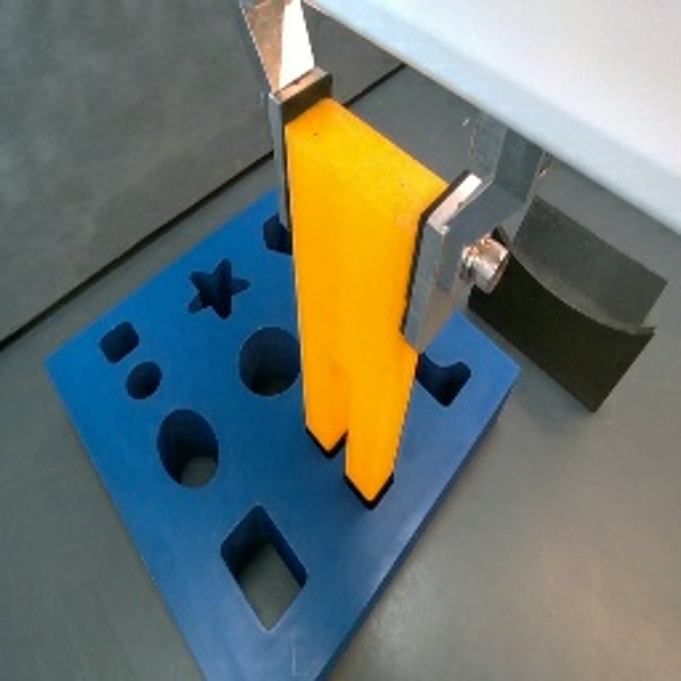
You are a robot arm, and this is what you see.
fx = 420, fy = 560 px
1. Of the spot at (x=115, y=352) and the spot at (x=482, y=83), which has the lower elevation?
The spot at (x=115, y=352)
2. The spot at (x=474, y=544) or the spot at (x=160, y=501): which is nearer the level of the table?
The spot at (x=474, y=544)
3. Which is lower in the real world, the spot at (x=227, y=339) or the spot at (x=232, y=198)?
The spot at (x=232, y=198)
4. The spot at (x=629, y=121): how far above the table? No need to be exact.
24 centimetres
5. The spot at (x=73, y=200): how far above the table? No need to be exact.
4 centimetres
